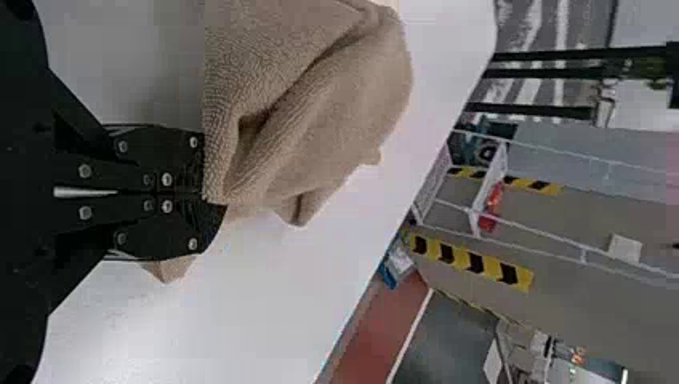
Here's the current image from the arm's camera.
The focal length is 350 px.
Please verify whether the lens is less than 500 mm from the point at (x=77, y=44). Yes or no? yes
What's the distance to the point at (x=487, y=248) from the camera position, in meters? I'd estimate 2.102 m.
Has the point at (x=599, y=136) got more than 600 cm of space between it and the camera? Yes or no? no
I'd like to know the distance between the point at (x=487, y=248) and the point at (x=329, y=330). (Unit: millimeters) It comes to 1878 mm.
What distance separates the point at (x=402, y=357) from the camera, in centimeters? Depth: 287.3 cm.
